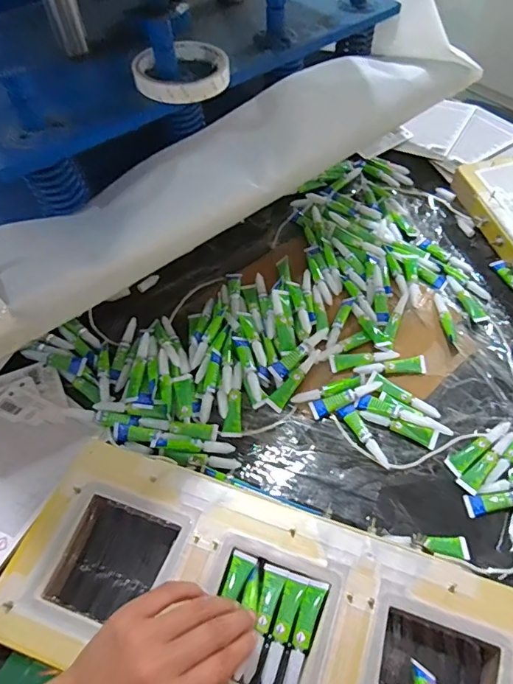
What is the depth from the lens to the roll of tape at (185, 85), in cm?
44.7
